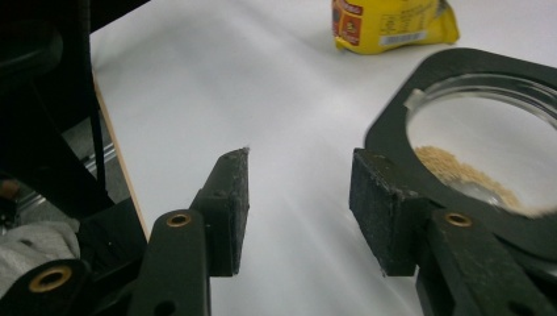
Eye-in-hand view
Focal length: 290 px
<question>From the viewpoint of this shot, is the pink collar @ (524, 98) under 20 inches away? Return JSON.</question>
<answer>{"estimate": null}</answer>
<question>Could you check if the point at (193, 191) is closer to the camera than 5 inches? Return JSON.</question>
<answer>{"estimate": false}</answer>
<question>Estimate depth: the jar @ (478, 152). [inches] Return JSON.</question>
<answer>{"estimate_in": 7.0}</answer>
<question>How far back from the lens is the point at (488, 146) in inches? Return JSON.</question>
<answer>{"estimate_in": 7.0}</answer>
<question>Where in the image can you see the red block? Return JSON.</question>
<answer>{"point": null}</answer>
